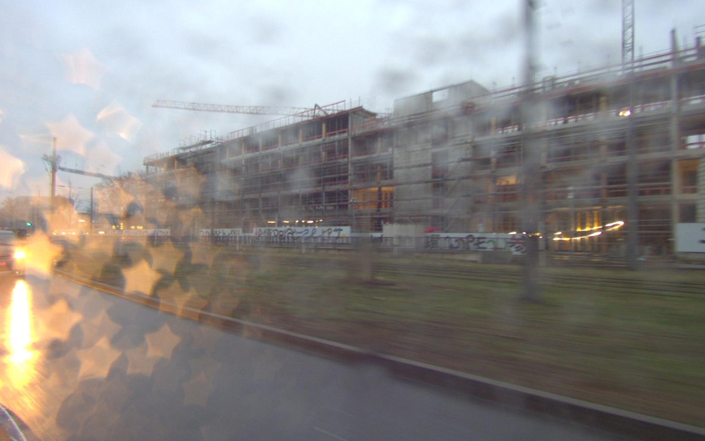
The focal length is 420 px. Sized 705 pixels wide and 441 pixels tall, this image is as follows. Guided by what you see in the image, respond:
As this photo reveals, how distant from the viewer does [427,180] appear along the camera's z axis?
166ft

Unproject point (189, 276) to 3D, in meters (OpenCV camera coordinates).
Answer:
(-5.47, 1.81, 14.09)

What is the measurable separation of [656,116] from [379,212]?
1244 inches

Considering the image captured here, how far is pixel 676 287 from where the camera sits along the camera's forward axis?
12694mm

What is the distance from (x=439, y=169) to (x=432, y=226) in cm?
976

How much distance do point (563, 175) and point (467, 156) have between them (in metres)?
10.5

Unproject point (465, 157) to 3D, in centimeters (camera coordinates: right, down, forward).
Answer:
(1328, -716, 4944)

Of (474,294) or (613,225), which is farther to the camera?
(613,225)

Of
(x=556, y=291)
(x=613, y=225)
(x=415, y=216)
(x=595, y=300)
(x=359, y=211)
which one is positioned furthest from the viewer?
(x=359, y=211)

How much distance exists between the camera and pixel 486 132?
1880 inches

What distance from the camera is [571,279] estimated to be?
15165 mm

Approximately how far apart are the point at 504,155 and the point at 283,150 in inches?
1518

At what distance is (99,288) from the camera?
1077 centimetres

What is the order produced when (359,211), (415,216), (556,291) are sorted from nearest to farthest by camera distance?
(556,291), (415,216), (359,211)

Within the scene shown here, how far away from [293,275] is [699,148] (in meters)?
37.8

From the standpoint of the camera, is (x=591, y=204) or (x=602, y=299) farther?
(x=591, y=204)

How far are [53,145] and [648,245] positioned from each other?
5862cm

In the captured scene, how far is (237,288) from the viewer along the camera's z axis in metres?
10.2

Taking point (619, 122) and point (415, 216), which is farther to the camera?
point (415, 216)

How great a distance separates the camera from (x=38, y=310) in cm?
784

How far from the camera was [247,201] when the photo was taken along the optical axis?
79.6m

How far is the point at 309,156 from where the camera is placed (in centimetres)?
7517

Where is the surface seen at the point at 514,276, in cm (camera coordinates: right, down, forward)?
(637, 213, 1656)
